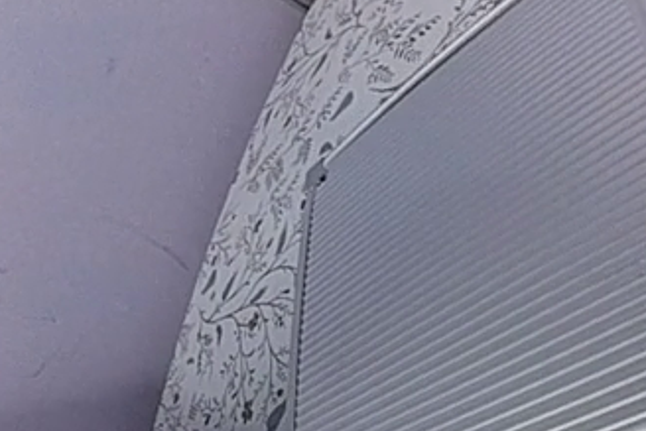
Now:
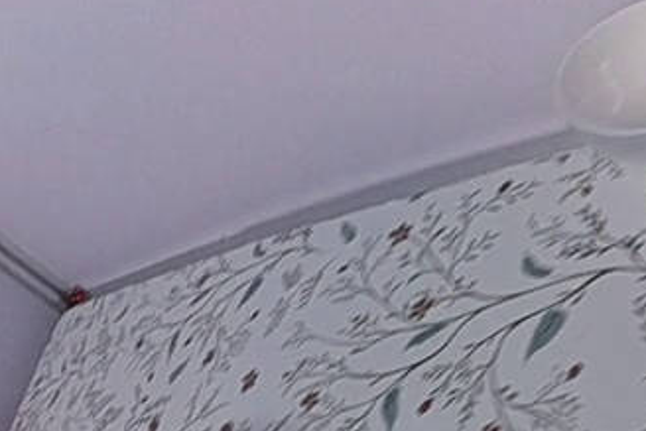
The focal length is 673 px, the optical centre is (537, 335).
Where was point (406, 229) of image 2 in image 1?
out of view
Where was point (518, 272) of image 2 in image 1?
out of view
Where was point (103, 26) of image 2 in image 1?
out of view
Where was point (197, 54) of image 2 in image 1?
out of view
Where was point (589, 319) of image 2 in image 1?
out of view
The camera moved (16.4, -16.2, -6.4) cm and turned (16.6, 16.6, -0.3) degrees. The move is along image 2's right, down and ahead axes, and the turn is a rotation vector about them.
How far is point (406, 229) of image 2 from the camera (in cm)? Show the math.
Match in image 1: out of view, so can't triangulate
Estimated depth ≈ 43.9 cm
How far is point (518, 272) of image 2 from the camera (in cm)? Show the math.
Match in image 1: out of view, so can't triangulate
Estimated depth ≈ 36.8 cm
